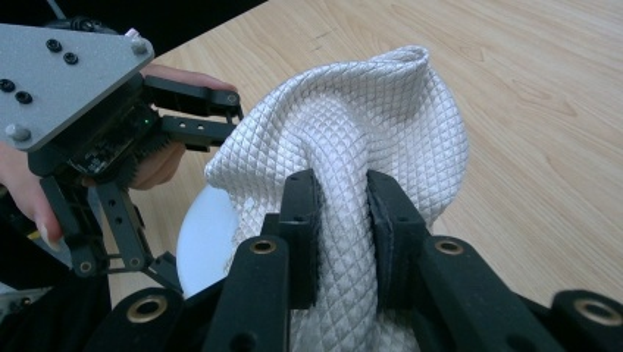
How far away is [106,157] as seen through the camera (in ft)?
0.543

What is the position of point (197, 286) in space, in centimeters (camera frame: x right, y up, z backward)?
(-4.5, -4.4, -12.6)

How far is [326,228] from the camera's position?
0.282 feet

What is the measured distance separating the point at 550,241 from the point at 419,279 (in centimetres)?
19.9

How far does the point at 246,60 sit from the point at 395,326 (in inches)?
15.80

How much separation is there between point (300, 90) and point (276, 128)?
15mm

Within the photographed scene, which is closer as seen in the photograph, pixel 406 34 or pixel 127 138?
pixel 127 138

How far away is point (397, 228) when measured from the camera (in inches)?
2.88

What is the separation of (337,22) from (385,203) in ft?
1.299

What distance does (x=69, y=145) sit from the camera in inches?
6.16

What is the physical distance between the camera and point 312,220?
0.076 metres

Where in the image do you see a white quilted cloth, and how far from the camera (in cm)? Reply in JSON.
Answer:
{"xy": [353, 125], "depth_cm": 10.7}

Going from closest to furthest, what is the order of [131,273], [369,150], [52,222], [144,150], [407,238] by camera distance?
[407,238] < [369,150] < [52,222] < [144,150] < [131,273]

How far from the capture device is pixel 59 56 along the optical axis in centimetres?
12.6

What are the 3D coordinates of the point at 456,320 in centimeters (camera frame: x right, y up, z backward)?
(2.4, -2.4, -5.2)

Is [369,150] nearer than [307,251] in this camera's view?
No

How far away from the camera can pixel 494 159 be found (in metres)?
0.258

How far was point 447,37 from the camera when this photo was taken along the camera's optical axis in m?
0.354
